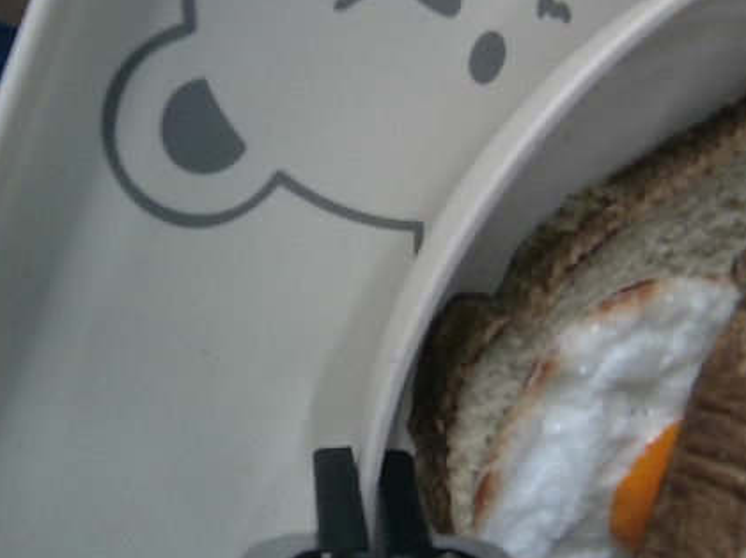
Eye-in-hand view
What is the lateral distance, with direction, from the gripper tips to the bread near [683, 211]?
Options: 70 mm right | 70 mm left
70 mm right
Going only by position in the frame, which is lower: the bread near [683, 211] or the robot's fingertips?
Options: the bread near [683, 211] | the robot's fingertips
the robot's fingertips
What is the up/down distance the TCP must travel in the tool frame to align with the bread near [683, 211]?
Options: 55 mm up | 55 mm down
55 mm up
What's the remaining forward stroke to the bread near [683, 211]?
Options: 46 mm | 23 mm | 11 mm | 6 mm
23 mm
